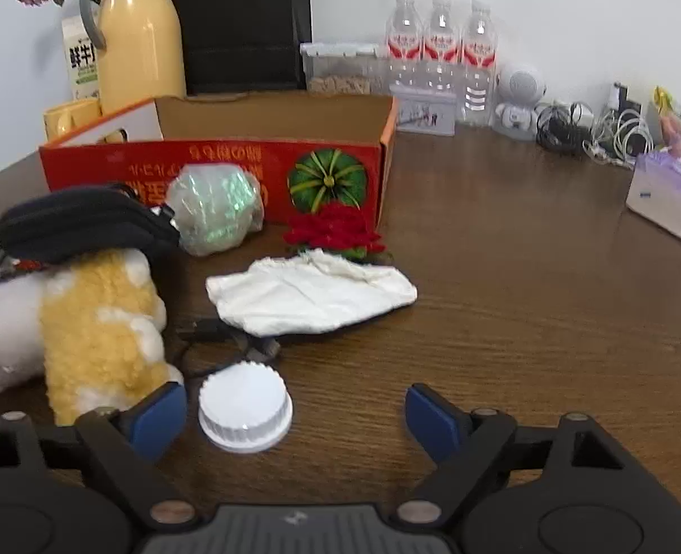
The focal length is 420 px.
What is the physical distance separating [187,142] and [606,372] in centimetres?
32.9

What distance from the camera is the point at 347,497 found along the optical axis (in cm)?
14.8

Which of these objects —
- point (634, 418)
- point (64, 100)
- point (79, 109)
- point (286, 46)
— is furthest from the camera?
point (64, 100)

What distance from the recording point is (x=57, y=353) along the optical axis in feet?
0.46

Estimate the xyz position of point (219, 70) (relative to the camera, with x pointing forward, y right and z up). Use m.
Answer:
(0.624, -0.194, 0.347)

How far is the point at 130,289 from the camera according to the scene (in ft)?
0.56

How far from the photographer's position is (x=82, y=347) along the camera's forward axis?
0.14 metres

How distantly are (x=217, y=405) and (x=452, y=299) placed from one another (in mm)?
159

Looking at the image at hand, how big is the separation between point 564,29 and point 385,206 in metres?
0.57

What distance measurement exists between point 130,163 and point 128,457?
0.31 m

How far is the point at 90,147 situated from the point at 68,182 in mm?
55

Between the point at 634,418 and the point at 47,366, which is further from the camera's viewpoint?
the point at 634,418

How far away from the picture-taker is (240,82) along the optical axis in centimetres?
62.9

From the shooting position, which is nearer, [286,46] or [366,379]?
[366,379]

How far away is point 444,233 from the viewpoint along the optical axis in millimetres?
331

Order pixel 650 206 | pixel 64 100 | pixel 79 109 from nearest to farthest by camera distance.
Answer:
pixel 650 206
pixel 79 109
pixel 64 100

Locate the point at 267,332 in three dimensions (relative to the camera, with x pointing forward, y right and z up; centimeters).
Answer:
(19.5, -3.4, -2.6)

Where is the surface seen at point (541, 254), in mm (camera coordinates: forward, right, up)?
(313, 163, 19)

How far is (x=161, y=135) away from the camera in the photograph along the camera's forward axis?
0.53m

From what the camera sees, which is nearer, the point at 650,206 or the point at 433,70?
the point at 650,206

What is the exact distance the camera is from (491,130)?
0.67 m

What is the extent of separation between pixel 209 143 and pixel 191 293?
0.393ft

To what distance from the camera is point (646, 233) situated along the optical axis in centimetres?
36.8
